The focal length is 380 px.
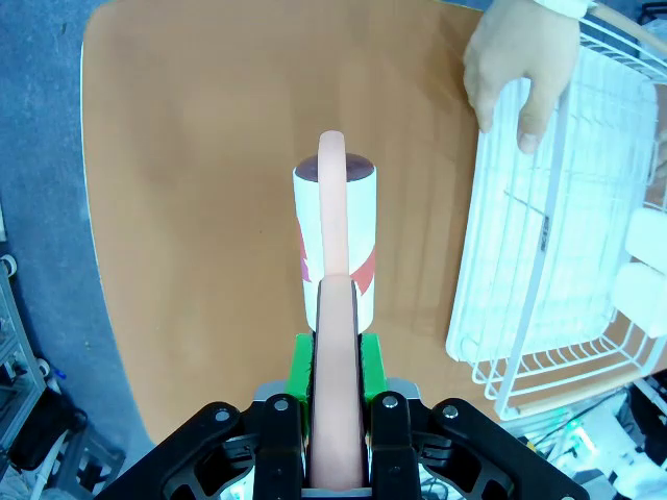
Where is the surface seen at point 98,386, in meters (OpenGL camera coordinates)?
(-0.937, -0.525, -1.246)

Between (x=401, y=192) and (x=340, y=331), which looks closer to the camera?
(x=340, y=331)

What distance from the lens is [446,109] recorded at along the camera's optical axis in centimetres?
36.3

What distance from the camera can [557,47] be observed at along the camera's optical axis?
213 mm

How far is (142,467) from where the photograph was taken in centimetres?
7.2

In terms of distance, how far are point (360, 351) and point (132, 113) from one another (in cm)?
33.3

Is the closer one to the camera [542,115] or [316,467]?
[316,467]

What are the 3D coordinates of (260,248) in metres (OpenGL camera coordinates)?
(-0.076, 0.007, -0.391)

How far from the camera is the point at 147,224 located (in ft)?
1.193

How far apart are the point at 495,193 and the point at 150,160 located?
37.4 centimetres

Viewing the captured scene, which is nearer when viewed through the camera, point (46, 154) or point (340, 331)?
point (340, 331)

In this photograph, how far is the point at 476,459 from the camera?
8.3 cm

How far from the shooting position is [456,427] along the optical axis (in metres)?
0.091

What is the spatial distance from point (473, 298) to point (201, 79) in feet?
1.289

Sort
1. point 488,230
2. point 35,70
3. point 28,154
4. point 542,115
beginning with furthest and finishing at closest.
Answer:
point 28,154 > point 35,70 > point 488,230 > point 542,115

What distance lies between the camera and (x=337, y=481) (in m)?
0.084

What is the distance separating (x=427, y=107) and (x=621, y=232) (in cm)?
37.2

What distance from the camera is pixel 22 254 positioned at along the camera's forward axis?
3.314ft

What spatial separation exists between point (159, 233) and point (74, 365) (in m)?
1.251

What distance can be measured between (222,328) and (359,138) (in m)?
0.259

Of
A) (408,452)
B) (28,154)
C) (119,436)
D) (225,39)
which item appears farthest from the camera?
(119,436)

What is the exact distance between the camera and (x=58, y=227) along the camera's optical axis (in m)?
1.006

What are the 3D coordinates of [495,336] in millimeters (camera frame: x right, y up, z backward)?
(220, -110, -472)
